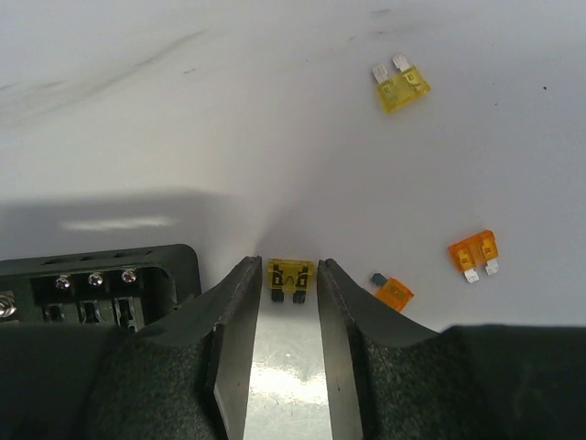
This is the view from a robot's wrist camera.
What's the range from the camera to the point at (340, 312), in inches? 3.5 in
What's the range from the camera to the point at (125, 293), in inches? 5.0 in
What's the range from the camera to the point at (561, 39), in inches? 5.6 in
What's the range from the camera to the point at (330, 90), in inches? 5.6 in
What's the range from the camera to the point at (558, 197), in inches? 5.9 in
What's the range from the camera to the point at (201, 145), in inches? 5.7 in
